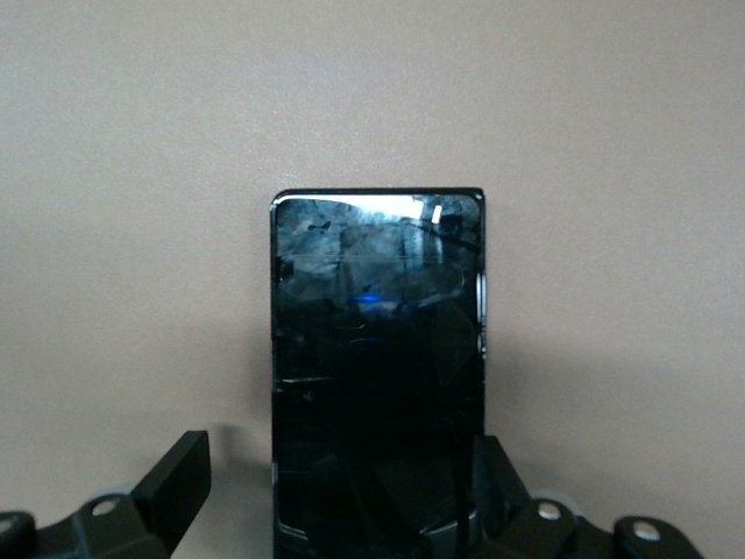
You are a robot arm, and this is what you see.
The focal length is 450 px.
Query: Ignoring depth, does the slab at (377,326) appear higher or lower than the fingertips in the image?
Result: Higher.
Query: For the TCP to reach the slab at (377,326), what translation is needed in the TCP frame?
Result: 1.1 cm right, 4.6 cm up, 0.8 cm back.
